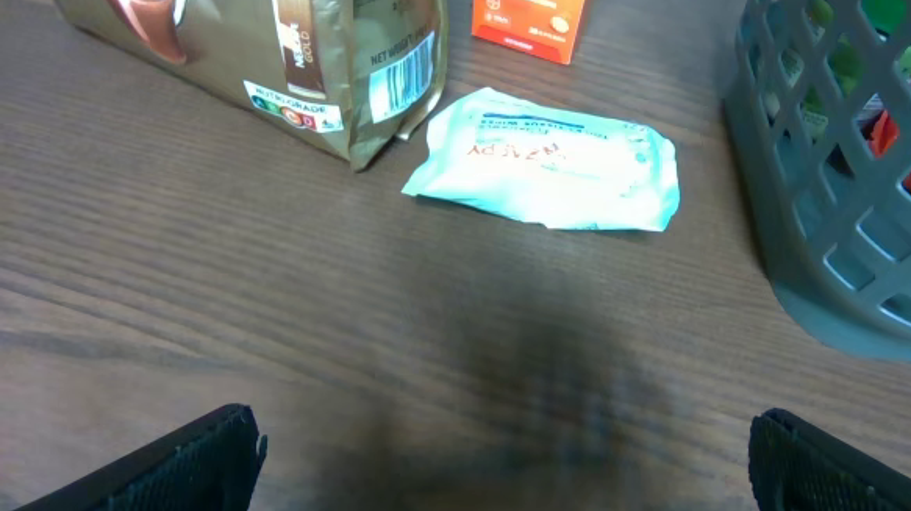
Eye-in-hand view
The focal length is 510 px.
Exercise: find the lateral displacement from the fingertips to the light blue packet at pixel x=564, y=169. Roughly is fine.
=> My estimate is 3 centimeters to the right.
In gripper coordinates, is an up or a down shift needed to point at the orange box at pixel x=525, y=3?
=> Go up.
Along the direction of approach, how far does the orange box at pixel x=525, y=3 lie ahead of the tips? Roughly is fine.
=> Approximately 27 centimeters.
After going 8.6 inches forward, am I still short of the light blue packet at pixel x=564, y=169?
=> no
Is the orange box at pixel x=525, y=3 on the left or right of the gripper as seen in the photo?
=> Should be right.
